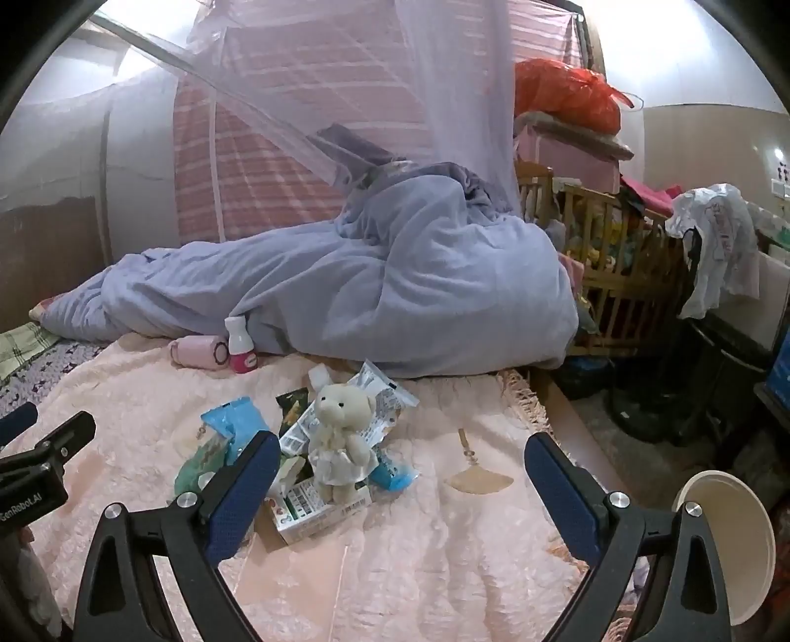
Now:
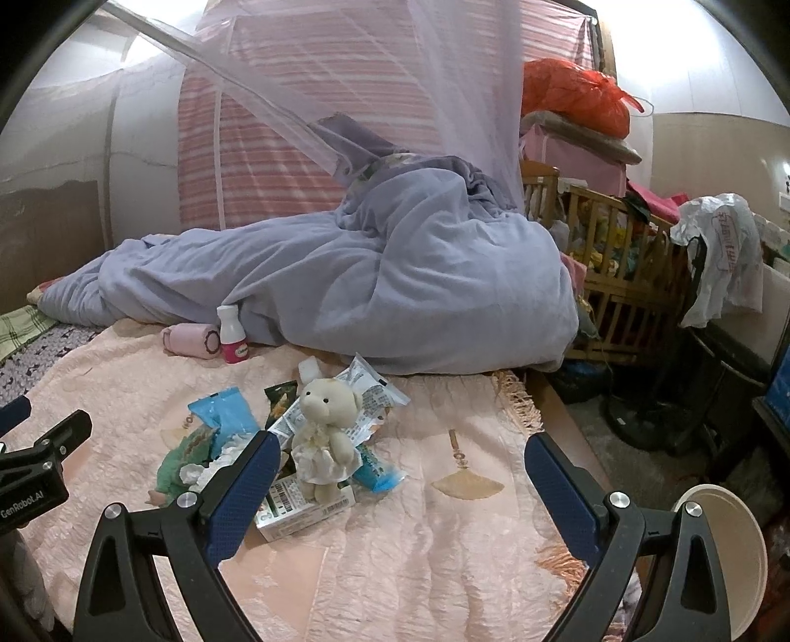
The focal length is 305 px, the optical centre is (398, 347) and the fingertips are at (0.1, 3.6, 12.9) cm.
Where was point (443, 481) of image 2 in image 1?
[455, 477]
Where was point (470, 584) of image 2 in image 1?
[486, 574]
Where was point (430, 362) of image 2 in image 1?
[437, 365]
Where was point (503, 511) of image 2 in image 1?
[514, 504]
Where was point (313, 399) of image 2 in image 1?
[329, 403]
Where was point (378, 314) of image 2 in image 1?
[384, 320]
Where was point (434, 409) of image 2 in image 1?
[443, 409]
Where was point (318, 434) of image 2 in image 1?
[334, 437]
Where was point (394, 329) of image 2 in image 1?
[400, 333]
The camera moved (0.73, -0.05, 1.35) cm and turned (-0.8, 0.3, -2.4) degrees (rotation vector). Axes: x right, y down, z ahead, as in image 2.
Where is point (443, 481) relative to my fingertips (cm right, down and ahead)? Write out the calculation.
Same point in image 1: (455, 477)
Lens distortion: small
Corrected for the turn = (455, 477) rotated by (0.8, -0.3, 2.4) degrees = (448, 474)
Disparity in y = 474 − 481 = -7 px, too small to triangulate
Depth by eye ≈ 29.8 cm
Right of the camera ≈ 4.7 cm
Down from the camera ≈ 14.1 cm
Offset = (right, down, depth) − fingertips = (4.7, 14.1, 29.8) − (0.1, 3.6, 12.9) = (4.6, 10.5, 16.9) cm
Between the fingers? no
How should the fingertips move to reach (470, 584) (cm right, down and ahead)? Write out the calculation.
Same point in image 1: (486, 574)
Lens distortion: too large to triangulate
Depth by eye ≈ 18.8 cm
Right of the camera ≈ 5.9 cm
Down from the camera ≈ 19.3 cm
Offset = (right, down, depth) − fingertips = (5.9, 19.3, 18.8) − (0.1, 3.6, 12.9) = (5.8, 15.7, 5.9) cm
Between the fingers? no
